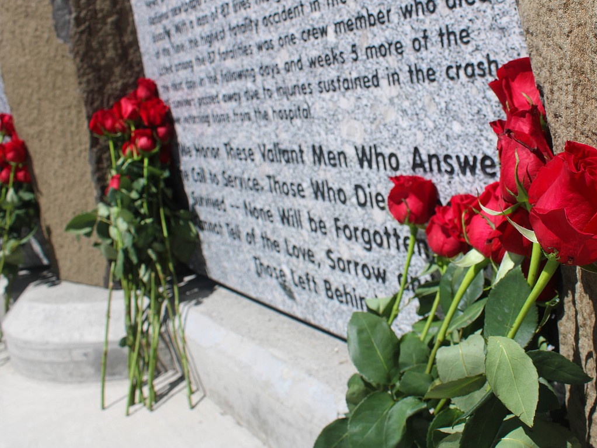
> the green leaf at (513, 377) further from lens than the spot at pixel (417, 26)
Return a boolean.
false
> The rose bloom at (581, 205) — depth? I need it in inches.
Estimated at 20 inches.
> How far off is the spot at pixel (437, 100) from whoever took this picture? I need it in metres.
Somewhere near 0.72 metres.
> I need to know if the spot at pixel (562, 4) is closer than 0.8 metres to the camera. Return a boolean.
true
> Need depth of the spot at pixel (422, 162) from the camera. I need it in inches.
Close to 30 inches.
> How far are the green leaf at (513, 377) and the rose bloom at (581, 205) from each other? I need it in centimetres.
approx 12 centimetres
